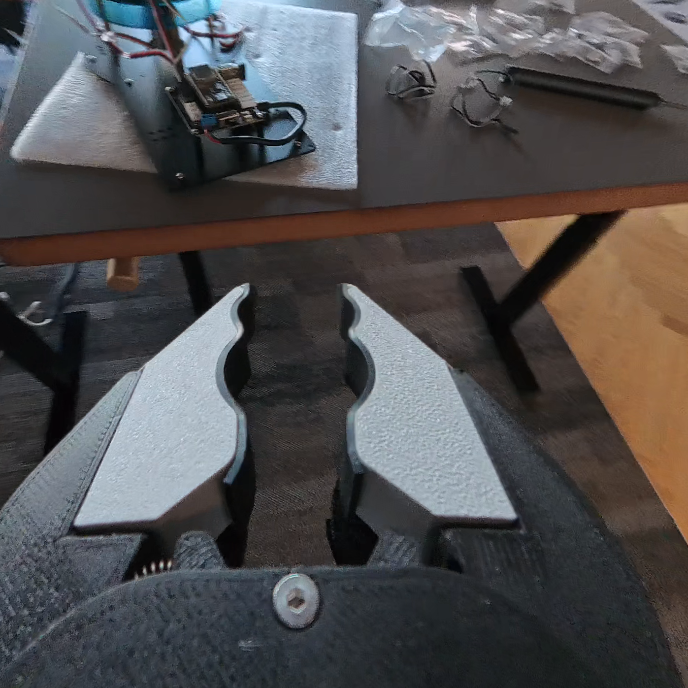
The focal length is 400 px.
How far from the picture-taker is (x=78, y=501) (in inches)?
2.48

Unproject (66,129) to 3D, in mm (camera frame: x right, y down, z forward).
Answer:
(-235, -182, 301)

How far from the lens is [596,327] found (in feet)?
5.462

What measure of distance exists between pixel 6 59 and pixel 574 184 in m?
2.985

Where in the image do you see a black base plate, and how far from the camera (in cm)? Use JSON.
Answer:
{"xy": [231, 153], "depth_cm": 30.9}

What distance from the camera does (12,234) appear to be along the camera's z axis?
254 millimetres

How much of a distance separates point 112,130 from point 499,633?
403 mm

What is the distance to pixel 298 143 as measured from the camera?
1.070 feet

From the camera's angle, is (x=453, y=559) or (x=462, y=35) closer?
(x=453, y=559)

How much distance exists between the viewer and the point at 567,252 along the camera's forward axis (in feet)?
3.860

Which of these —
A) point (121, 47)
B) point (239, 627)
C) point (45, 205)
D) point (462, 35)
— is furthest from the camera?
point (462, 35)

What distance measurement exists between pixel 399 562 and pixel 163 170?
323mm

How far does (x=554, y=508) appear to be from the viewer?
0.071 metres

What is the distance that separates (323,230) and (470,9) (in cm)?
43.3

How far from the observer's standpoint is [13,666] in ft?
0.142

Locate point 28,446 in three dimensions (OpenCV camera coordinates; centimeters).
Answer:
(-94.8, 30.3, 110.3)

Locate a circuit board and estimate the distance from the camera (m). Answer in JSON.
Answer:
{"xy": [214, 97], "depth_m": 0.290}

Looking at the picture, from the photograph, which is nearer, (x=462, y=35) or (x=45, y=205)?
(x=45, y=205)

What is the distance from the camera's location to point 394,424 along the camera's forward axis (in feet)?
0.270
